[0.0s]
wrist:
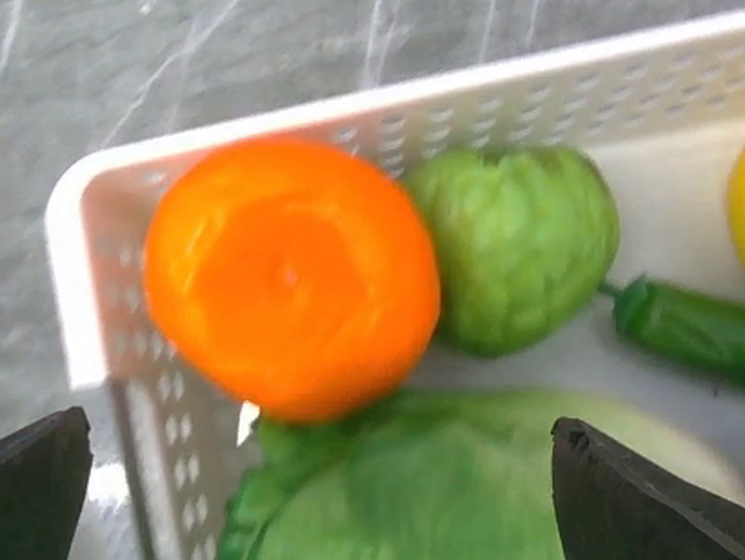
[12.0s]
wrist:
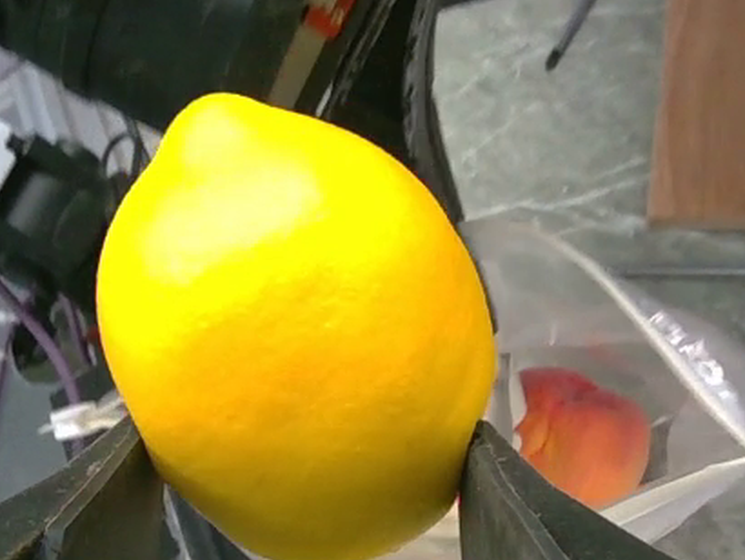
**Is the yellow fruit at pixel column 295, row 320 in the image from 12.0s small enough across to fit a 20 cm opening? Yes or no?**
Yes.

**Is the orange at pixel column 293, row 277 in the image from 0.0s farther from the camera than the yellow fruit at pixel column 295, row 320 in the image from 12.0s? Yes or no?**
Yes.

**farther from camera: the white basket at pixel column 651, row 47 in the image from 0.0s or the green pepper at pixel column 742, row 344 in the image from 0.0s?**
The green pepper.

